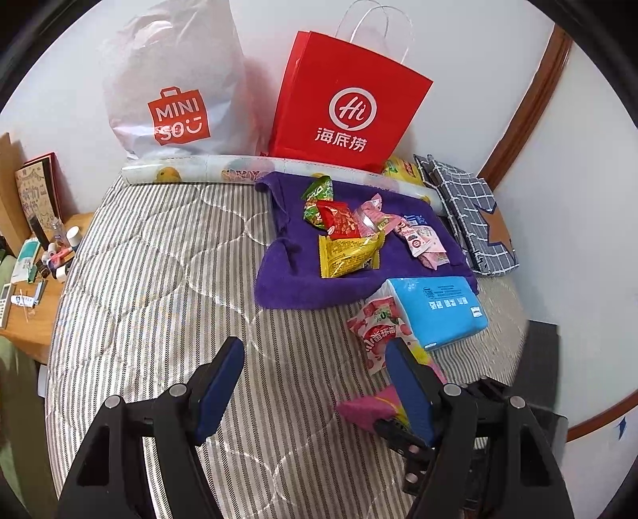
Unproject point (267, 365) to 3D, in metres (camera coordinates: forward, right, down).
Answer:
(0.225, -0.046, 0.085)

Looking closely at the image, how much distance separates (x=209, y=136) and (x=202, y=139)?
0.01 meters

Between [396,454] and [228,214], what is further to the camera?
[228,214]

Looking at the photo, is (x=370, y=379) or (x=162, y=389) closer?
(x=162, y=389)

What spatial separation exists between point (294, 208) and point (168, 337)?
10.02 inches

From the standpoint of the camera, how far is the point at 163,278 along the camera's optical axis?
0.24m

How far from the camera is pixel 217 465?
5.97 inches

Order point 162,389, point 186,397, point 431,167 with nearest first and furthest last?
point 186,397 < point 162,389 < point 431,167

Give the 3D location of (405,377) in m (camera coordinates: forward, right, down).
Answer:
(0.084, 0.035, 0.038)

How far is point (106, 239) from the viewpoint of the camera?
23.7 centimetres

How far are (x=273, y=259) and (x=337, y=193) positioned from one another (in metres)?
0.21

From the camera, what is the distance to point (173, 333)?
0.21 m

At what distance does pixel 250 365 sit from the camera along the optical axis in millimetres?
220

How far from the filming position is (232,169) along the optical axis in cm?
33.3

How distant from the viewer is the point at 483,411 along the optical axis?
5.9cm

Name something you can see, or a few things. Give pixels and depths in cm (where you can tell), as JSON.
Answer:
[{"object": "green packet", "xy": [319, 192], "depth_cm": 33.3}, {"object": "white Miniso bag", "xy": [176, 84]}, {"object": "yellow packet", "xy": [347, 256], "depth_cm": 28.4}, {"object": "grey checked cloth", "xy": [471, 216]}, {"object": "purple towel", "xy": [295, 272]}, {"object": "red paper bag", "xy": [347, 108], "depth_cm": 33.9}]

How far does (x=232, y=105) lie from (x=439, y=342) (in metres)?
0.41

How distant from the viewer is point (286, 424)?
19.3cm
